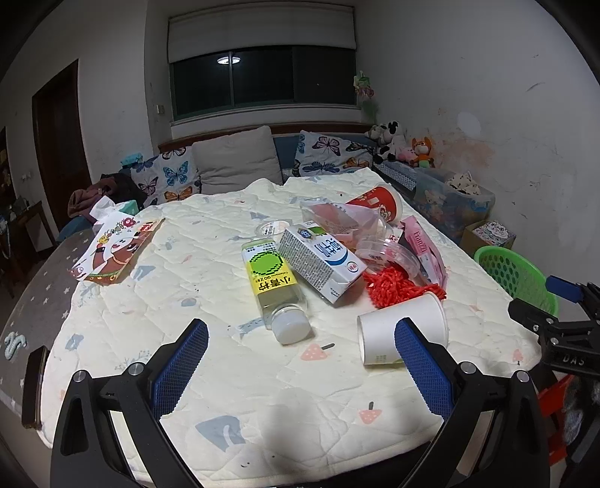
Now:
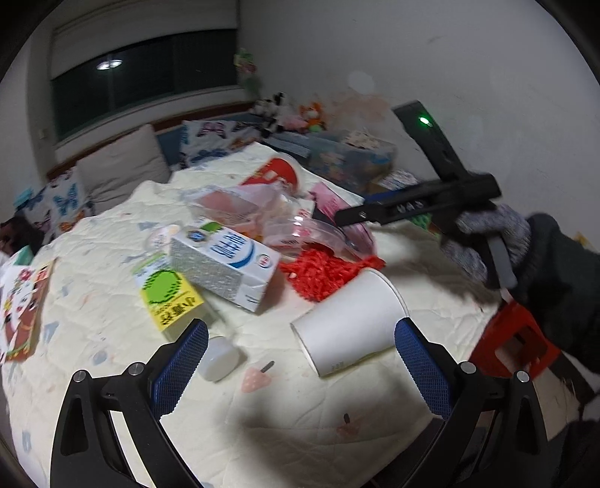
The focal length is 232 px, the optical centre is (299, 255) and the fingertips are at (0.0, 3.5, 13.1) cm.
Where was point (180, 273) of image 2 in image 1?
[283, 258]
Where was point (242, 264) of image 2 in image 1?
[335, 263]
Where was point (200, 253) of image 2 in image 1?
[305, 247]
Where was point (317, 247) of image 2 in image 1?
[396, 267]
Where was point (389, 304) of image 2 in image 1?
[436, 325]
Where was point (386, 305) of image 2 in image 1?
[433, 321]
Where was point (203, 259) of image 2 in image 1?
[306, 251]
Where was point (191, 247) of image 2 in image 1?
[299, 241]
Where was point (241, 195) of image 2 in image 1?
[346, 211]
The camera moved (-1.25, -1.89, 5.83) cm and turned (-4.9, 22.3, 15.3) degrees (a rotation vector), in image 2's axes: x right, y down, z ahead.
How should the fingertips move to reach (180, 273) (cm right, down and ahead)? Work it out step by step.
In image 1: (283, 258)
Lens distortion: too large to triangulate
Estimated depth ≈ 22.0 cm
Right of the camera ≈ -12.5 cm
Down from the camera ≈ 1.9 cm
Offset = (right, down, depth) - fingertips = (-12.5, 1.9, 22.0) - (0.0, 3.5, 13.1) = (-12.5, -1.6, 8.9) cm
If I closed now, would that point be between the fingertips? no
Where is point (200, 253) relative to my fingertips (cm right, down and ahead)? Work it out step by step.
In image 1: (305, 247)
Lens distortion: small
Corrected for the turn = (305, 247) rotated by (4.9, -22.3, -15.3) degrees = (206, 237)
Parallax in y = 237 - 253 = -16 px
Pixels from centre = 237 - 255 = -18 px
Depth = (focal length * move down - pixels from centre * move ahead) / parallax = (232 * (-1.89) - (-18) * 5.83) / (-16) = (-438.48 - (-104.94)) / (-16) = -333.54 / (-16) = 20.8 cm
Right of the camera ≈ -9.6 cm
Down from the camera ≈ -0.2 cm
Offset = (right, down, depth) - fingertips = (-9.6, -0.2, 20.8) - (0.0, 3.5, 13.1) = (-9.6, -3.7, 7.7) cm
If I closed now, would that point be between the fingertips? no
